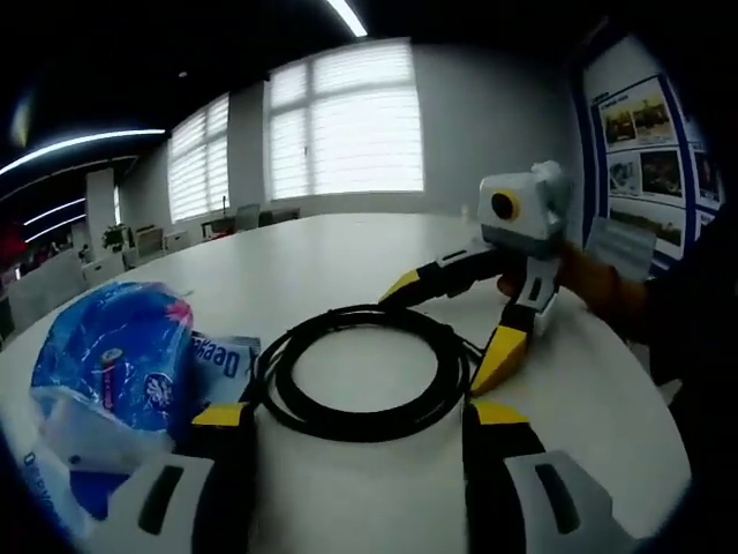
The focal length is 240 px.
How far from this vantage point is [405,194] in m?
2.078

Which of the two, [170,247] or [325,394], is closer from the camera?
[325,394]

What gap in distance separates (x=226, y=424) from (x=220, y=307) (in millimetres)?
221

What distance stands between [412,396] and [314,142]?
105.99 inches

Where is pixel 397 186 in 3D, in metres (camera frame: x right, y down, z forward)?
(0.296, -0.978, 2.120)

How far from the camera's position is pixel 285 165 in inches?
93.92

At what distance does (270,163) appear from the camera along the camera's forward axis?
2427 millimetres

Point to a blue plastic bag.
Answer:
(110, 364)

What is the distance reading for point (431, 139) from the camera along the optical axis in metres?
1.802

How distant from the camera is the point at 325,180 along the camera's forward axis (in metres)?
2.320

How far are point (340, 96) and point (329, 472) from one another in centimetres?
278.9

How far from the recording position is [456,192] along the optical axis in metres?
1.907

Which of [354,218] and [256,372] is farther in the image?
[354,218]

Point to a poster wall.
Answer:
(646, 151)

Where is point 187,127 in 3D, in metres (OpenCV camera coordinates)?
(-2.928, -2.689, 2.496)

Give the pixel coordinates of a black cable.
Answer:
[294,407]

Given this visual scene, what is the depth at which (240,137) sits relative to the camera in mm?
2327

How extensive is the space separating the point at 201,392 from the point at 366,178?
2.375m

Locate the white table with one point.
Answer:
(346, 247)

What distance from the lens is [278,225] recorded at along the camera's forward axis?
1069mm

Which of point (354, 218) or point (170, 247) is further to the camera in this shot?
point (170, 247)
